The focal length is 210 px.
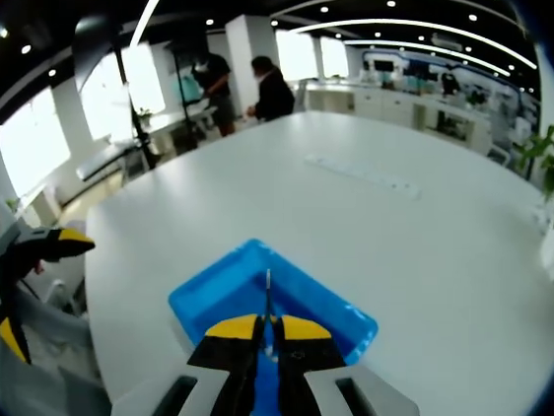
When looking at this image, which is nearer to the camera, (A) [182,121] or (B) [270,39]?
(A) [182,121]

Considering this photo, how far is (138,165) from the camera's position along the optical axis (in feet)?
6.098

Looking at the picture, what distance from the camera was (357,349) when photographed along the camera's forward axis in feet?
0.413

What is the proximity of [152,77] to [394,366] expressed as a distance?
4.432m

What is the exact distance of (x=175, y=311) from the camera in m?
0.167

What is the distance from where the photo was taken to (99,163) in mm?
565

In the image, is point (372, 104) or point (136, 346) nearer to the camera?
point (136, 346)

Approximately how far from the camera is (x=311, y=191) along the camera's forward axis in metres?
0.406

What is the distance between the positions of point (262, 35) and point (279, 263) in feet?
13.496

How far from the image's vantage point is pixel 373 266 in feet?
0.811

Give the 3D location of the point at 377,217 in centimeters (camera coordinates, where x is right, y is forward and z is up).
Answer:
(16.9, 32.4, -1.5)

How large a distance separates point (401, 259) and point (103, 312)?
449 mm

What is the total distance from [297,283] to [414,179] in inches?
15.22

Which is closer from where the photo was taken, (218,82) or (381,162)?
(381,162)

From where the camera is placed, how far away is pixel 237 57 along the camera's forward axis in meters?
3.039

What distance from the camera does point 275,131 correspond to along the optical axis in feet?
2.602

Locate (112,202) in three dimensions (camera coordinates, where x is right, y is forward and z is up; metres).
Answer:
(-0.507, 0.503, 0.021)
